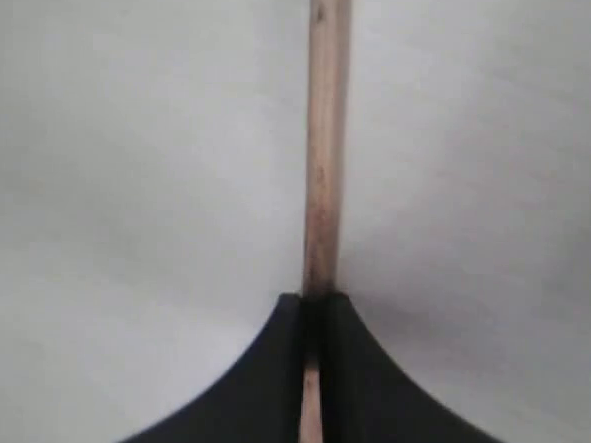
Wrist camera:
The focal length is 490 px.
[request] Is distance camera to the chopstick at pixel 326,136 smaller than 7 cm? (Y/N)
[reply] N.
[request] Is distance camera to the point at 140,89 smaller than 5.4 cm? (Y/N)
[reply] N.
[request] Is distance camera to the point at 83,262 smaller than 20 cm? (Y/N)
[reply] Y.
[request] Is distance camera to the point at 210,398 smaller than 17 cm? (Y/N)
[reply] Y.
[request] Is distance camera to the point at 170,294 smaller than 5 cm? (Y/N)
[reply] N.
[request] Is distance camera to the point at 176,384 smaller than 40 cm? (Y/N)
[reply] Y.
